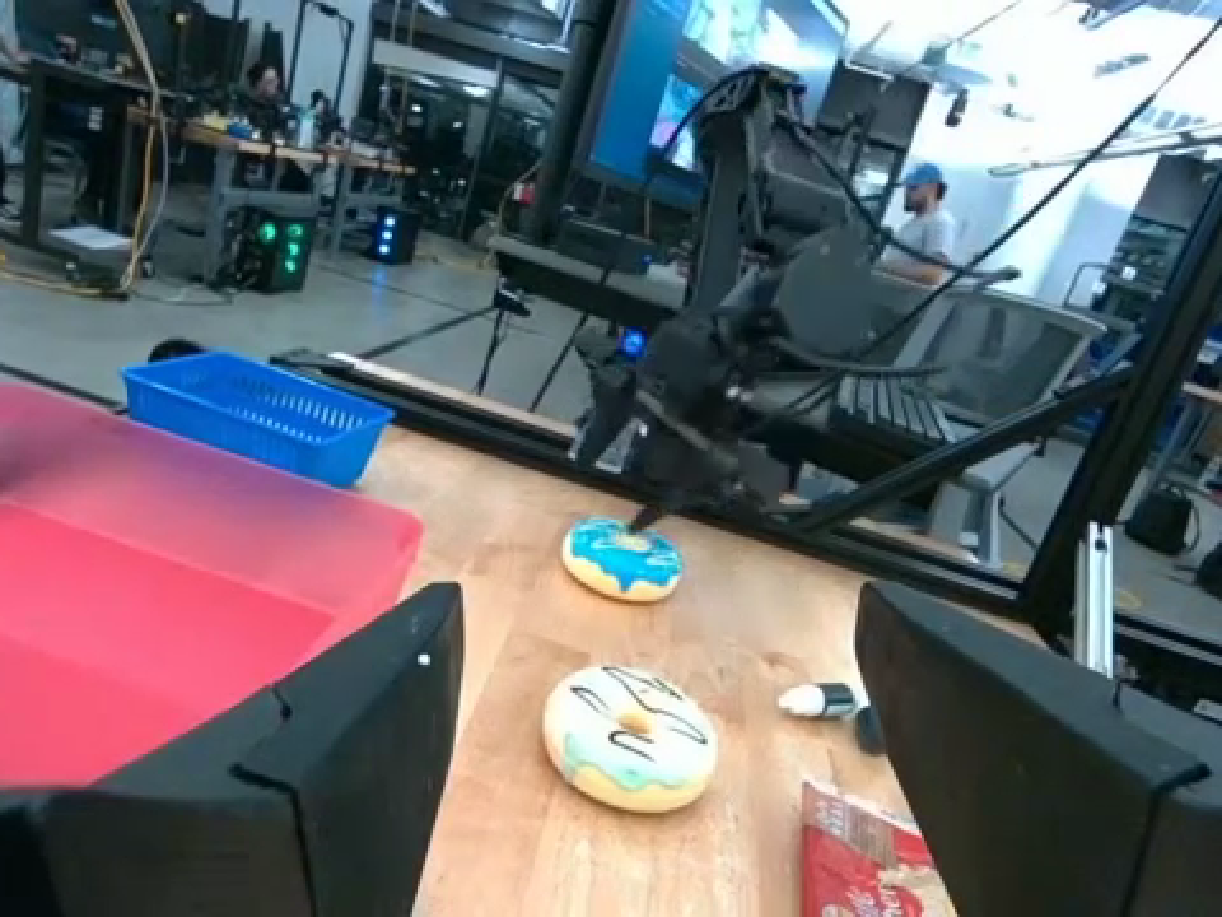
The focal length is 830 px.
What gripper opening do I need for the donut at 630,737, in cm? About 8.0cm, judging by the image.
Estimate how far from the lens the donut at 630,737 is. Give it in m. It's about 0.368m away.
